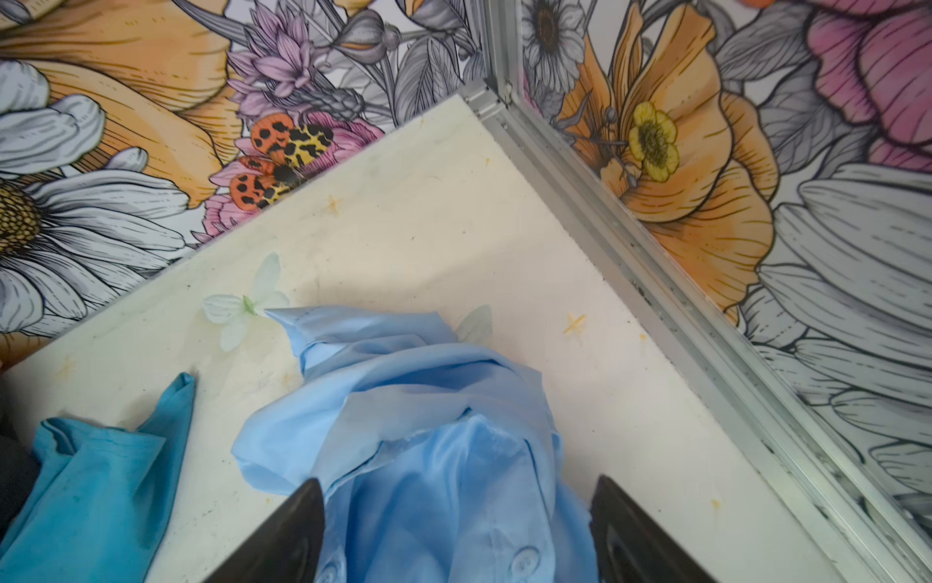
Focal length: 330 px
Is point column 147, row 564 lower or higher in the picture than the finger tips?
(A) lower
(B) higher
A
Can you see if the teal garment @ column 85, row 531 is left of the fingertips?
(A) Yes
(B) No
A
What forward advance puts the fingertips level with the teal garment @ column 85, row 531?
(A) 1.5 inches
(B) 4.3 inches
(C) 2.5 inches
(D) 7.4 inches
B
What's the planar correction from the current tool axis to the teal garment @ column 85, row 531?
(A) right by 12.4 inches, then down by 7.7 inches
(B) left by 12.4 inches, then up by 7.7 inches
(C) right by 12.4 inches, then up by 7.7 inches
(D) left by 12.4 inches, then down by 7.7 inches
D
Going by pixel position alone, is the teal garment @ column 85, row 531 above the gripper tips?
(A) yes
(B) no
B
